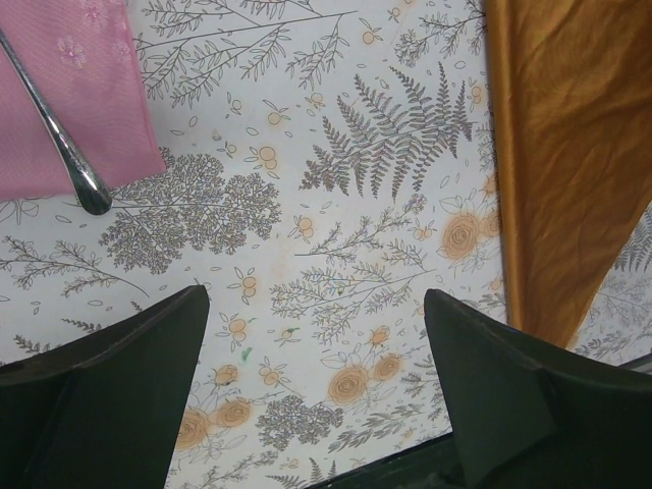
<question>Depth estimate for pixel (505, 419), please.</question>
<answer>8.4 cm</answer>
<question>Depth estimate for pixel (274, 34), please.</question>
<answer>25.5 cm</answer>
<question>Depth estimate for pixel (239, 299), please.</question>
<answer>30.3 cm</answer>
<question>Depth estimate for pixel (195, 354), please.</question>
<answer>13.7 cm</answer>
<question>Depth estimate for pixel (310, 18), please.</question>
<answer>26.0 cm</answer>
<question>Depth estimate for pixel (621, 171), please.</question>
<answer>41.6 cm</answer>
